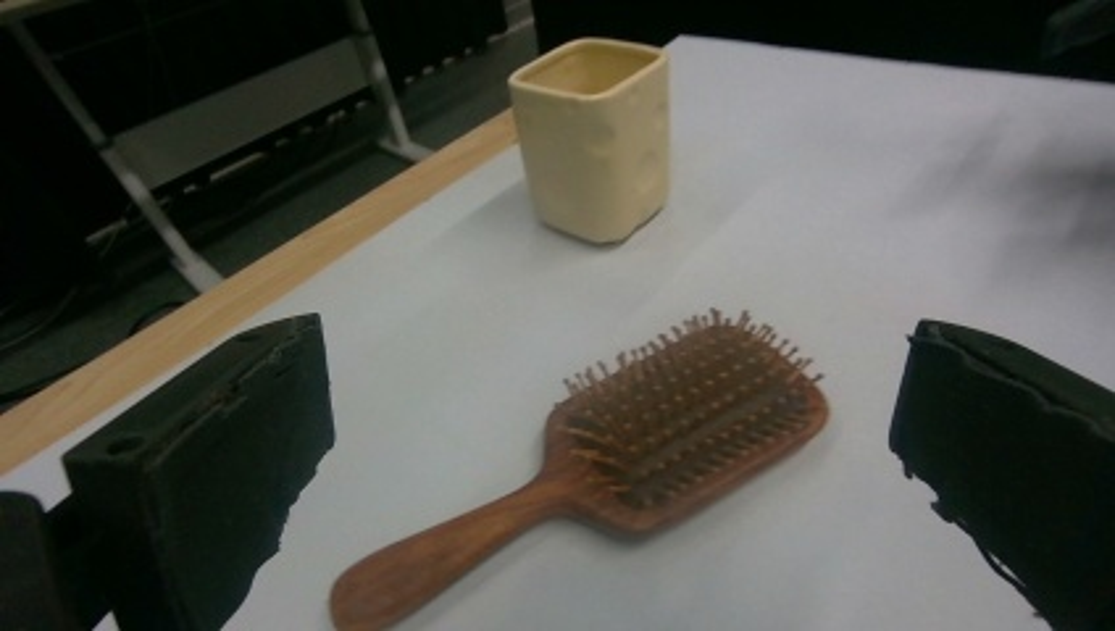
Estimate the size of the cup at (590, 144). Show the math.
Real size ≈ 13.7 cm
Edges: (586, 40), (594, 242)
Size in pixels = √((594 − 586)² + (242 − 40)²) = 202 px
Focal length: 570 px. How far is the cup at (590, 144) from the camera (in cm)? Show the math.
Distance = focal length × real size / size in pixels = 570 × 13.7 / 202 = 38.7 cm
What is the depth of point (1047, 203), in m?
0.372
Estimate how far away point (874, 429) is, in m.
0.273
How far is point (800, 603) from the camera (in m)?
0.224
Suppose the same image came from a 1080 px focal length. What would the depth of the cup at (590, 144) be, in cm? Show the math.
Distance = focal length × real size / size in pixels = 1080 × 13.7 / 202 = 73.2 cm
